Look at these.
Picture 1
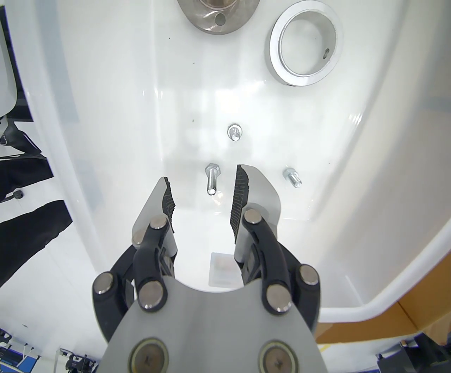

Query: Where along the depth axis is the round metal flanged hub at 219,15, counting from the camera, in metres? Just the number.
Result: 0.102
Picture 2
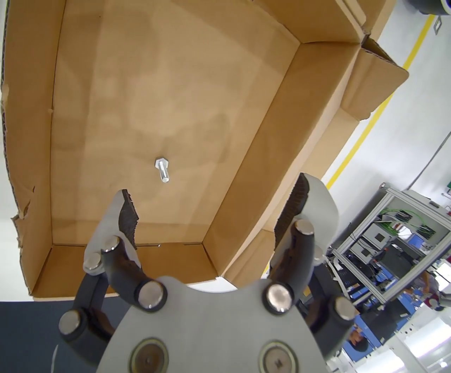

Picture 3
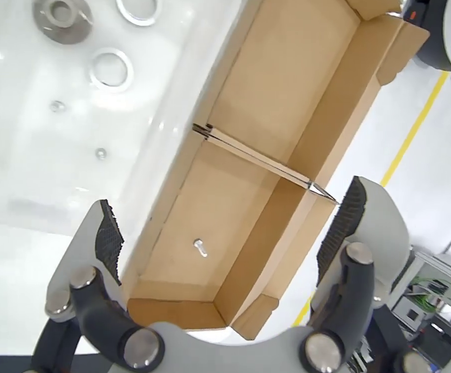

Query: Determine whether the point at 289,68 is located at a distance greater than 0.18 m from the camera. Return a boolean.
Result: True
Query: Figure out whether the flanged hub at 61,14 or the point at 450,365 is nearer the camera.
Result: flanged hub at 61,14
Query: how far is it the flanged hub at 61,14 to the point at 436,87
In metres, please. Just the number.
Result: 2.354
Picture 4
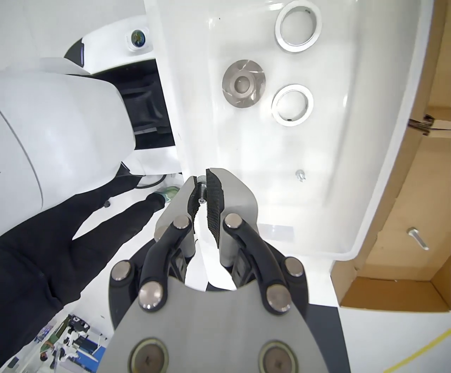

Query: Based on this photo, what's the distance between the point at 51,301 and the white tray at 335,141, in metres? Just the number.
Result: 0.901
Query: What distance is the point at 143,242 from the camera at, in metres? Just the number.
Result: 1.589
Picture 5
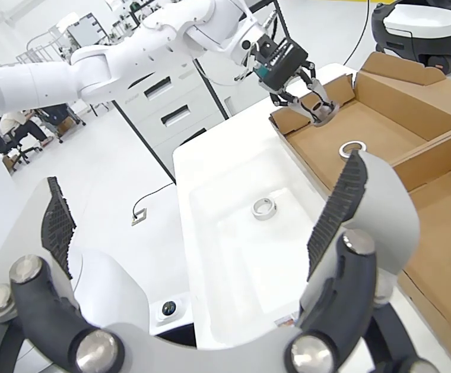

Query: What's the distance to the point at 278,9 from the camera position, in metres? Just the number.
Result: 1.017
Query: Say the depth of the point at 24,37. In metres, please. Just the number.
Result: 5.462
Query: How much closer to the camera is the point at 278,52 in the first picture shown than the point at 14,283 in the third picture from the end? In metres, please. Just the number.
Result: 0.223
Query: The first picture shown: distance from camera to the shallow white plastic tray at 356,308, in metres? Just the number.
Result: 0.117
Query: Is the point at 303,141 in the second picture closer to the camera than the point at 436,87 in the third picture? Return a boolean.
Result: True
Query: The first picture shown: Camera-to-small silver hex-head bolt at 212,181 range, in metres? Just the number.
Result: 0.150
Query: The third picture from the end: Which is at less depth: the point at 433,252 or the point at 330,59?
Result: point at 330,59
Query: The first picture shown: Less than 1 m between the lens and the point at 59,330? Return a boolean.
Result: False
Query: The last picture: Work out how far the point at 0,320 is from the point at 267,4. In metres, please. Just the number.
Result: 1.168
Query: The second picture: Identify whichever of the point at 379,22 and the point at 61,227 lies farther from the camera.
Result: point at 61,227
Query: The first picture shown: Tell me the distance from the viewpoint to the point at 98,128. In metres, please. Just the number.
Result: 0.153
